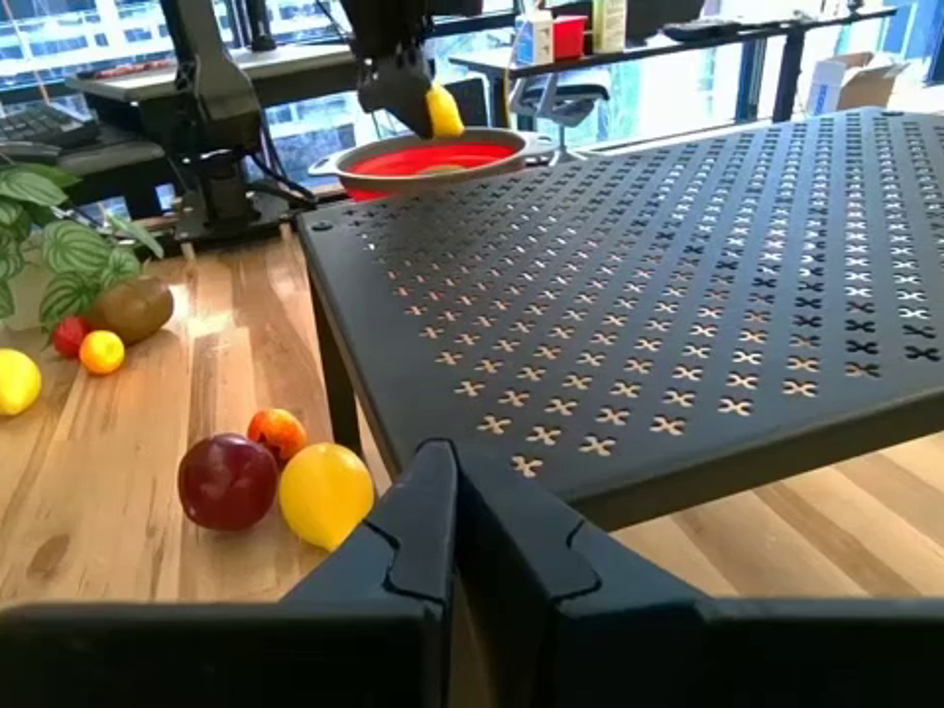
[request] Work out how much the end effector should move sideways and vertically to point at the dark red apple at (227, 471). Report lengths in meters. Format: JSON Count right and down as positive.
[reply] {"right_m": -0.093, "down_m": 0.100}
[request] In this image, is the tiny orange fruit at (101, 353) less than 0.27 metres from the tips of the fingers? Format: JSON
[reply] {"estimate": false}
[request] Tool tip moves 0.1 metres along its heading. Still short of the dark red apple at (227, 471) afterwards? Format: JSON
[reply] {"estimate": true}
